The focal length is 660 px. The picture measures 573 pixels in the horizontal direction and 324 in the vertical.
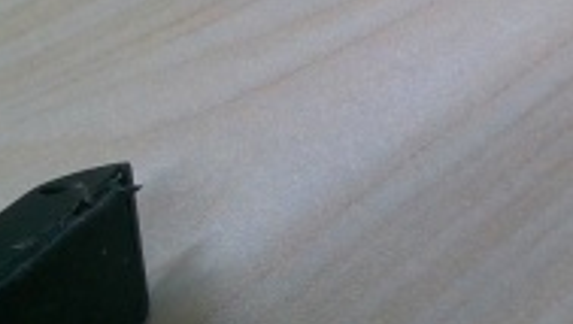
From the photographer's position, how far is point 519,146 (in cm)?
10.2

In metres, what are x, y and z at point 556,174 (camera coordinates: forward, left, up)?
(0.099, -0.043, -0.002)

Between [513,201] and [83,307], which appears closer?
[83,307]

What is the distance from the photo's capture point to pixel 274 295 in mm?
99

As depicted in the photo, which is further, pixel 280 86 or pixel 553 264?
pixel 280 86

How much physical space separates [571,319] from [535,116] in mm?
34

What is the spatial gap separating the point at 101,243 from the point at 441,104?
5.8 centimetres

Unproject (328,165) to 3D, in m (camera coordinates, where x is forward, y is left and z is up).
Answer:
(0.107, -0.007, 0.000)

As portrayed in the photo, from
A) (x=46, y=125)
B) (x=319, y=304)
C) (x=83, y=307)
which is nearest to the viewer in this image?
(x=83, y=307)

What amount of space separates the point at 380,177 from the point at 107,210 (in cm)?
4.3

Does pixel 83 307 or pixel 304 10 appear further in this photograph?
pixel 304 10

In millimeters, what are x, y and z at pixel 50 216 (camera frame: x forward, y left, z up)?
(75, 25, -6)

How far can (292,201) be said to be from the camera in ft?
0.346

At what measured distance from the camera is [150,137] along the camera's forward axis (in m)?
0.115

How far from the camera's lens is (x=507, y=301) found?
3.64 inches

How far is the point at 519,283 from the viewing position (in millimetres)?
93

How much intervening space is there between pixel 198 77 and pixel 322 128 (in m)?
0.025

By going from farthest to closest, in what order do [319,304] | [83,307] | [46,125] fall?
[46,125]
[319,304]
[83,307]

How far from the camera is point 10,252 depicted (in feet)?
0.224

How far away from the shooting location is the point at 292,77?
4.55 inches

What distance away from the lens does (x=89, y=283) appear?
77 mm

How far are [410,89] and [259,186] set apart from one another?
1.19 inches
